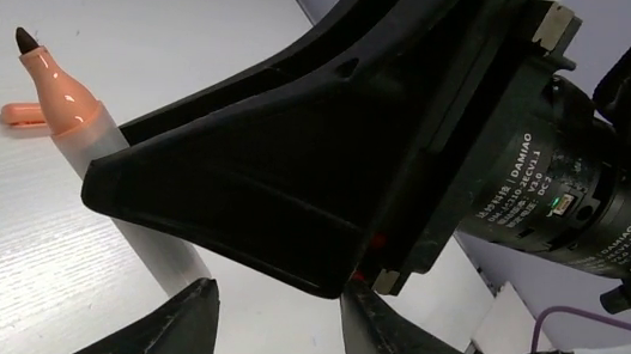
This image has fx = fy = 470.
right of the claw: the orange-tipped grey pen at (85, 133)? No.
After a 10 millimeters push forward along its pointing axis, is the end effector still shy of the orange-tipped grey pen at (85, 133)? Yes.
